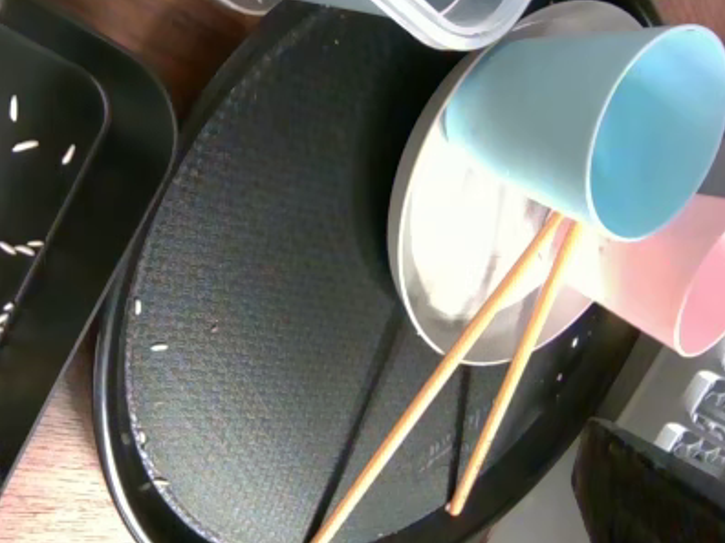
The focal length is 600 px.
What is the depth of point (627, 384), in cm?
41.1
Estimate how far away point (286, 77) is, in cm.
22.5
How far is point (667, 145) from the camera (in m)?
0.232
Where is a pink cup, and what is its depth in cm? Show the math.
Pixel: (674, 280)
Edge pixels: (631, 324), (709, 196)
Span in the image = √((709 − 631)² + (324 − 196)²) = 150 px
Actual span ≈ 6.8 cm
Depth = focal length × actual span ÷ span in the image = 600 × 6.8 ÷ 150 = 27.2 cm
